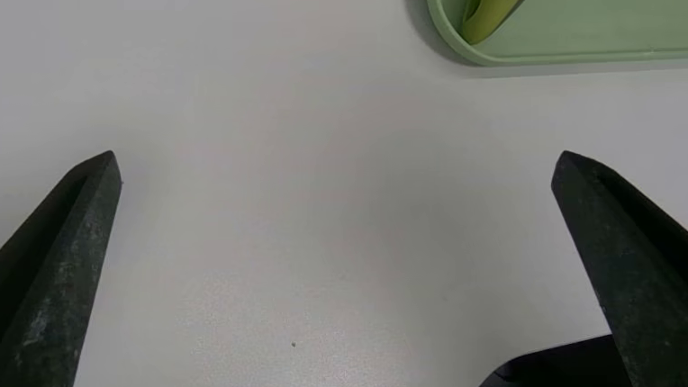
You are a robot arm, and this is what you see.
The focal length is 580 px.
The range from the camera to the point at (x=514, y=27) is 0.315 m.
The z-distance from the camera to the point at (x=87, y=27) is 0.232 m.
Of the two, the point at (x=529, y=78) and the point at (x=131, y=208), the farther is the point at (x=529, y=78).
